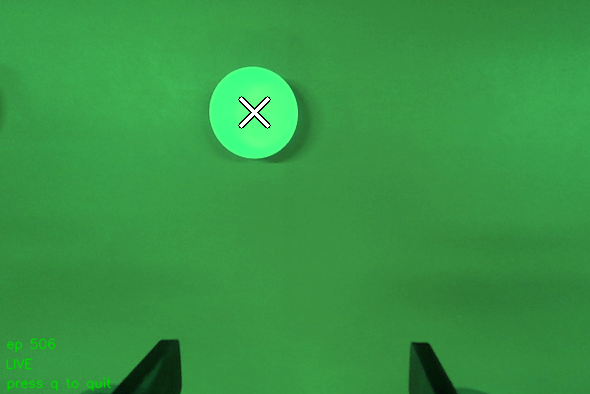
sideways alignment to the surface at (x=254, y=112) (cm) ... 8.6 left
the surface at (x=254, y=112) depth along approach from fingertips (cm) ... 41.1
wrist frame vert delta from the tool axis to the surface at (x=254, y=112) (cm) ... 15.1 up
